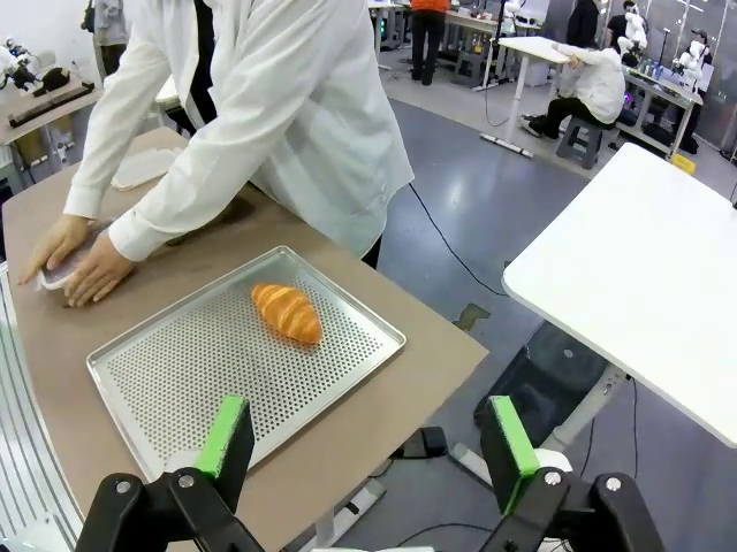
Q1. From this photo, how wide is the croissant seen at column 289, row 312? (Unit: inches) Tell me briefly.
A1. The width of the croissant seen at column 289, row 312 is 2.9 inches.

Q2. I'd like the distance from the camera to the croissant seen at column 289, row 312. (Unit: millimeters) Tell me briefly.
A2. The distance from the camera to the croissant seen at column 289, row 312 is 595 millimeters.

